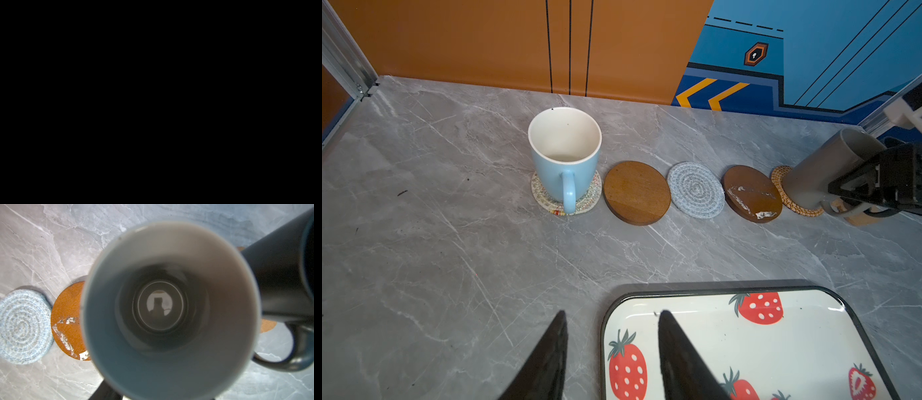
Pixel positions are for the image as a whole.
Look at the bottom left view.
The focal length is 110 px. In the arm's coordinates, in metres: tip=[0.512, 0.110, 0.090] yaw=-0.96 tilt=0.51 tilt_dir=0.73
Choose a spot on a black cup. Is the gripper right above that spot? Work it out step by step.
Black cup: at (275, 280)
Where the gripper would land: (154, 335)
Error right in the image ≈ 0.087 m
Error up in the image ≈ 0.062 m
Image right, in the arm's axes = (cos(yaw), sin(yaw)) = (cos(-0.96), sin(-0.96)) = (0.574, -0.819)
Image up, in the arm's axes = (-sin(yaw), cos(yaw)) = (0.819, 0.574)
Move = error right · image right + error up · image up = 0.087 · (0.574, -0.819) + 0.062 · (0.819, 0.574) = (0.101, -0.036) m
New position = tip + move = (0.512, 0.110) + (0.101, -0.036) = (0.613, 0.074) m
Length of the move = √(0.101² + (-0.036)²) = 0.107 m
Lined up (within 0.02 m)? 0.107 ≥ 0.02, so no
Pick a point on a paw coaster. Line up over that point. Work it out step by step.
Paw coaster: at (268, 325)
Where the gripper would land: (154, 335)
Error right in the image ≈ 0.165 m
Error up in the image ≈ 0.016 m
Image right, in the arm's axes = (cos(yaw), sin(yaw)) = (cos(-0.96), sin(-0.96)) = (0.574, -0.819)
Image up, in the arm's axes = (-sin(yaw), cos(yaw)) = (0.819, 0.574)
Move = error right · image right + error up · image up = 0.165 · (0.574, -0.819) + 0.016 · (0.819, 0.574) = (0.108, -0.126) m
New position = tip + move = (0.512, 0.110) + (0.108, -0.126) = (0.620, -0.016) m
Length of the move = √(0.108² + (-0.126)²) = 0.166 m
Lined up already (within 0.02 m)? 0.166 ≥ 0.02, so no
